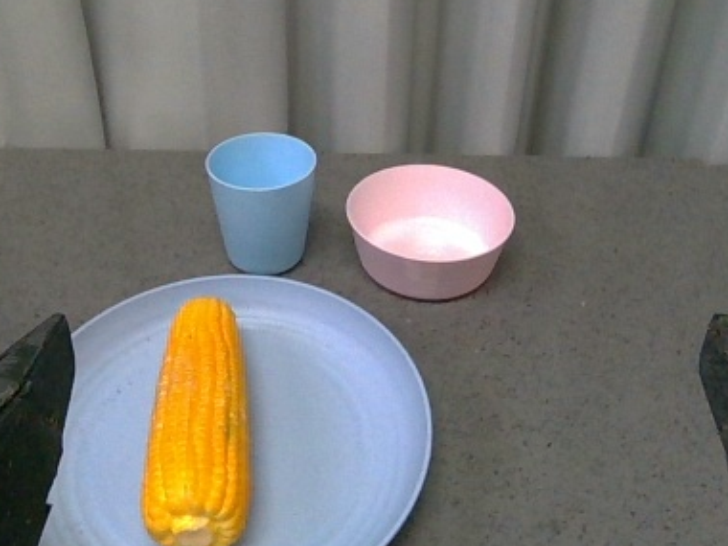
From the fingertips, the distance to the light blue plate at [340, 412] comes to 35.7 centimetres.
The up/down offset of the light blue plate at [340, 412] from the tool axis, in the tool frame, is 27.2 centimetres down.
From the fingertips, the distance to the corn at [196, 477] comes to 28.3 centimetres.
